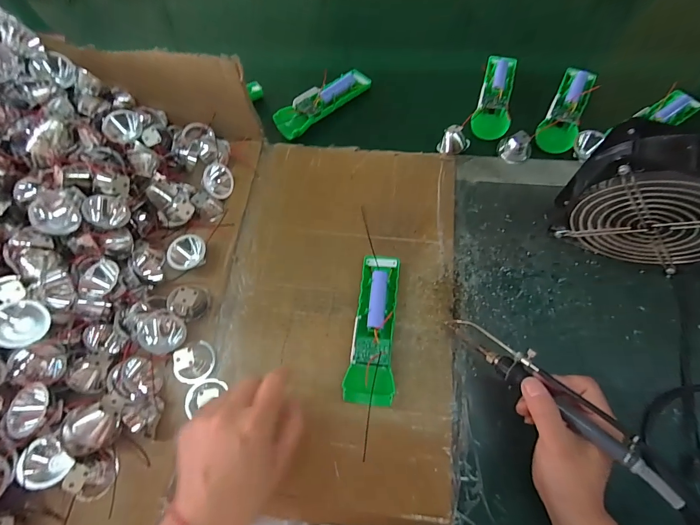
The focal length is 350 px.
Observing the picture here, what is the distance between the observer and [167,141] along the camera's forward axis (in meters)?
0.444

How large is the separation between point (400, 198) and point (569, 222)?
0.191 m

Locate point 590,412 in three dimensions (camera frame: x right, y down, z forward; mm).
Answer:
(193, 121, 282)

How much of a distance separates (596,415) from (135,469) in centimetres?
41.0

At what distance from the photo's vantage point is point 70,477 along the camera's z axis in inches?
12.21

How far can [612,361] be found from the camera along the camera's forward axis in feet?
1.195

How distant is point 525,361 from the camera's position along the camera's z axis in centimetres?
31.8

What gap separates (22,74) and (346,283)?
0.419 meters

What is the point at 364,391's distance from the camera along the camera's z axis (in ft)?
1.131

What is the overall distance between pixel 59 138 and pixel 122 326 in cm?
20.8

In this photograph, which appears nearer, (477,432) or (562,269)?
(477,432)

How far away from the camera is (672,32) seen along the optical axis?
23.31 inches

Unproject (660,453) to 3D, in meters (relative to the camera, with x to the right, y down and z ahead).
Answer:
(0.292, 0.179, 0.330)

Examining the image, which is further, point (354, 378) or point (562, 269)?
point (562, 269)

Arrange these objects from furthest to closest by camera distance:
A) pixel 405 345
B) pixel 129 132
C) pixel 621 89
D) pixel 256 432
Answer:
pixel 621 89
pixel 129 132
pixel 405 345
pixel 256 432

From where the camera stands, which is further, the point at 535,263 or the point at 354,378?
the point at 535,263

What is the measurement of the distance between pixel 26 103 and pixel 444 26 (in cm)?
67.8

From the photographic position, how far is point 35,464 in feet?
1.048

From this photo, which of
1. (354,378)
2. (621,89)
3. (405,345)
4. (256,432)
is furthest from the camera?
(621,89)

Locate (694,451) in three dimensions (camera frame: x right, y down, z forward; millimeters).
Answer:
(316, 173, 322)

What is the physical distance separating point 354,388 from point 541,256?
10.46 inches

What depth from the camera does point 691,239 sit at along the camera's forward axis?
31.0 cm

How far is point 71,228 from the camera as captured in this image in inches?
14.72
